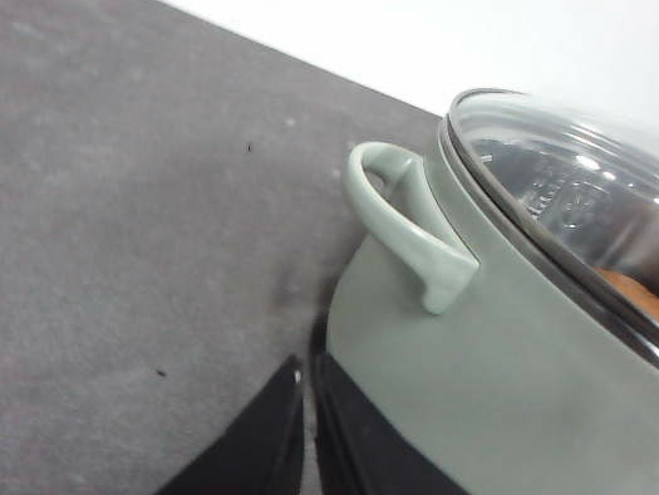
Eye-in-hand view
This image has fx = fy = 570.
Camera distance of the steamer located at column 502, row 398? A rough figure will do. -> 0.18m
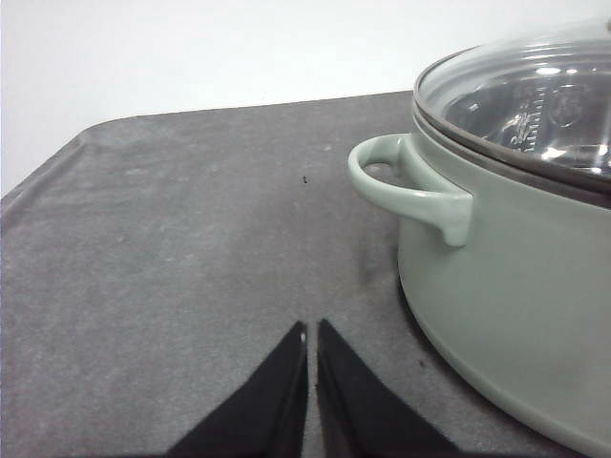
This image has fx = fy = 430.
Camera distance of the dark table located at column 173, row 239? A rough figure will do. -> 0.39m
